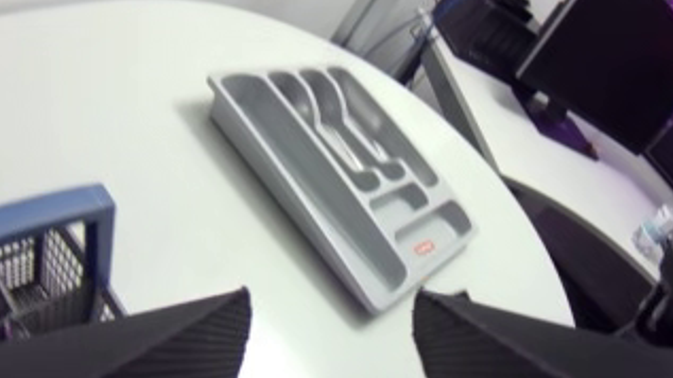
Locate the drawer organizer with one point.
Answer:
[308, 183]

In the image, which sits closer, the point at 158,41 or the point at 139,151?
the point at 139,151

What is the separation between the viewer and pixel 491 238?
77.5 cm

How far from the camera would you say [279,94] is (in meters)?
0.63

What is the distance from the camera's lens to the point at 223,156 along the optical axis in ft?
1.92

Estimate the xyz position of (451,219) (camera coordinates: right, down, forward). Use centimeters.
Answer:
(17.5, 4.7, 72.0)

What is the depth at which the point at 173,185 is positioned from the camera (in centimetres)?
51.1

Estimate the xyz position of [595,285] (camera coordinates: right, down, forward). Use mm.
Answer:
(1105, 416, 1818)

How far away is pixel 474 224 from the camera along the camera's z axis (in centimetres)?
71.2

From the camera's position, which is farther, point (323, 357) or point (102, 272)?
point (323, 357)

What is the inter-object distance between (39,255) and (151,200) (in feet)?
0.61

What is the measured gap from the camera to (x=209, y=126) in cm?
60.7

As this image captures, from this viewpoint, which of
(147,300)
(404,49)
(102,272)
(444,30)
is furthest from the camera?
(404,49)

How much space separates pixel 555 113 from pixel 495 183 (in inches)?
26.42

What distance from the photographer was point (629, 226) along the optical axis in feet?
4.07

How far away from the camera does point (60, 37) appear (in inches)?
22.24

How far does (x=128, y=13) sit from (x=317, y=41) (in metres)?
0.39

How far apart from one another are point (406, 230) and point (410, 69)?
1025 millimetres
